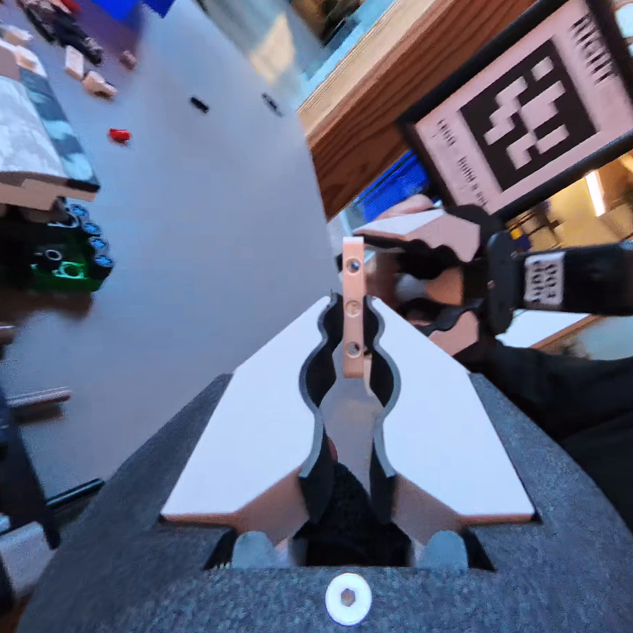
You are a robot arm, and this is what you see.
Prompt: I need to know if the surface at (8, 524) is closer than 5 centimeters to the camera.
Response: No

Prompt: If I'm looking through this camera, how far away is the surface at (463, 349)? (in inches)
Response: About 9.1 inches from the camera.

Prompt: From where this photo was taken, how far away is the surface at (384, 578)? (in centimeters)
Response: Depth: 4.9 centimeters.

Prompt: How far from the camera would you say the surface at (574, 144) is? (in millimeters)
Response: 543 millimeters, roughly.

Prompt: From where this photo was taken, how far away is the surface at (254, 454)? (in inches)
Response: Depth: 2.9 inches.

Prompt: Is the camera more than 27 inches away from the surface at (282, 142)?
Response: No

